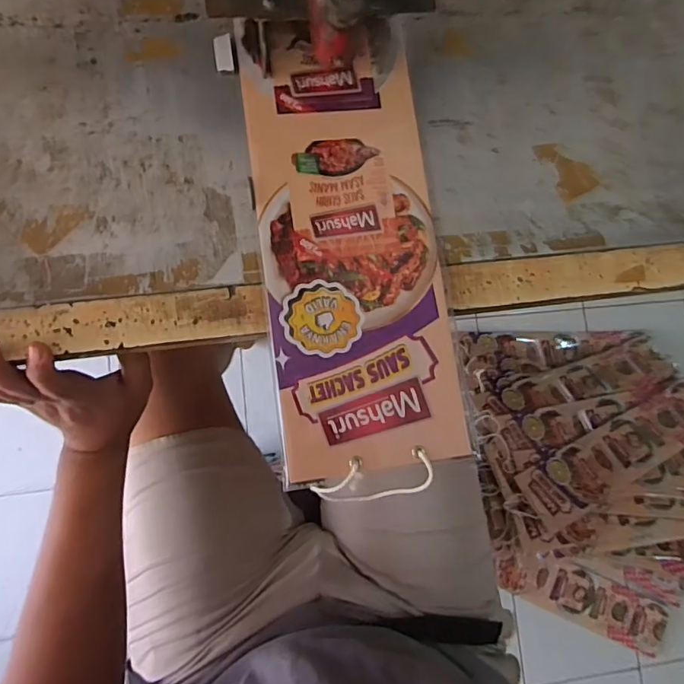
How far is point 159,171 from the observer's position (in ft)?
1.159

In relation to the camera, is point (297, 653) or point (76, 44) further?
point (297, 653)

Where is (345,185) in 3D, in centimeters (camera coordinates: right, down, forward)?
(0.2, -11.4, 37.0)

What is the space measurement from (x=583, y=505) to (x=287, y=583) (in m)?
0.791

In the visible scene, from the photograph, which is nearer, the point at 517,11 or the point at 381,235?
the point at 381,235

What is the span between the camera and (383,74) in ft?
1.260

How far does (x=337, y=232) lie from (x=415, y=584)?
372 millimetres

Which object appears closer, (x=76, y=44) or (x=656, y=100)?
(x=76, y=44)

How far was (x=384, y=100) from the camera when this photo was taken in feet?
1.258

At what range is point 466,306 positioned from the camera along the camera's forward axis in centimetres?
38.4

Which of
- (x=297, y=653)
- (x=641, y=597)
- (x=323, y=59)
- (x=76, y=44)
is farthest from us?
(x=641, y=597)

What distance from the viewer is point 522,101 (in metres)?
0.402

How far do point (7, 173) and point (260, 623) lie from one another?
0.447 meters

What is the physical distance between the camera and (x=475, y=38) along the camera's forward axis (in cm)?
40.3

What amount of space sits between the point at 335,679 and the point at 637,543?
112.6 cm

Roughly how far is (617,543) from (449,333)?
1.089 meters

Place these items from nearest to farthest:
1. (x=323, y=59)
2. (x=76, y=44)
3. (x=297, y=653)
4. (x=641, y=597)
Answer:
(x=323, y=59) < (x=76, y=44) < (x=297, y=653) < (x=641, y=597)

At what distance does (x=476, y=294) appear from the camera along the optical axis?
0.385m

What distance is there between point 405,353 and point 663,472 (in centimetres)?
111.8

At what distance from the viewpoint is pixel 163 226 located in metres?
0.347

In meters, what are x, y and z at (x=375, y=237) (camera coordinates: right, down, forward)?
(0.024, -0.076, 0.369)

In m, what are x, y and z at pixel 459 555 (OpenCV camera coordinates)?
(0.121, 0.219, 0.532)

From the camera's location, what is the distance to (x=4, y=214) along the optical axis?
336mm
